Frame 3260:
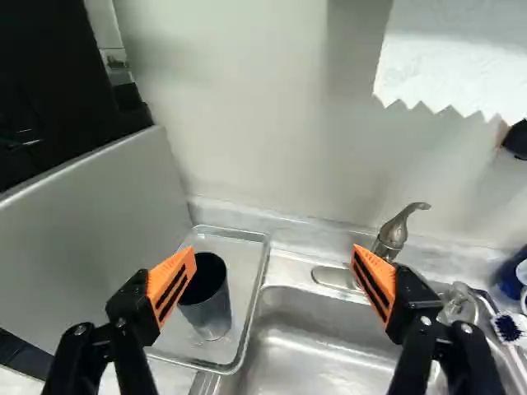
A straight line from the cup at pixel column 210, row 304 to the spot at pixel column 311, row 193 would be 33.1 cm long.
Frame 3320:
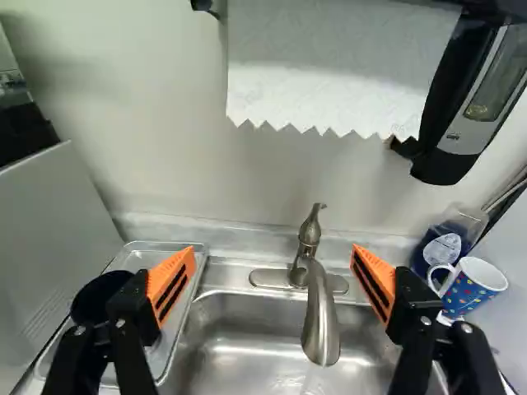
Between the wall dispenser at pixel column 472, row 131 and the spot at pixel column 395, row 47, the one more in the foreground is the spot at pixel column 395, row 47.
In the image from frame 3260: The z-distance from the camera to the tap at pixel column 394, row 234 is 36.7 cm.
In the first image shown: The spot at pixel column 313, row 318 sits 52.0 cm from the camera.
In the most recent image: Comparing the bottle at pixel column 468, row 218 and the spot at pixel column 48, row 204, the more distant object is the bottle at pixel column 468, row 218.
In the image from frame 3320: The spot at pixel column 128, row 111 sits 39.5 cm from the camera.
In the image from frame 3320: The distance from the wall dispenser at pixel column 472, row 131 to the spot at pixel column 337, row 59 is 27.2 cm.
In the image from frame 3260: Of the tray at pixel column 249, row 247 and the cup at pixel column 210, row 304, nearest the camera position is the cup.
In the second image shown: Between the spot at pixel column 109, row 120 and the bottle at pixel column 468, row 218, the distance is 83.9 cm.
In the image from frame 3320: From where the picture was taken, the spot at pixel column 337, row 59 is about 18.1 cm away.
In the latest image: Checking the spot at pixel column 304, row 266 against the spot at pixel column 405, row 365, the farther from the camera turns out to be the spot at pixel column 304, row 266.
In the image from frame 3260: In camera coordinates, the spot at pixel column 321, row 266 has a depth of 51.7 cm.
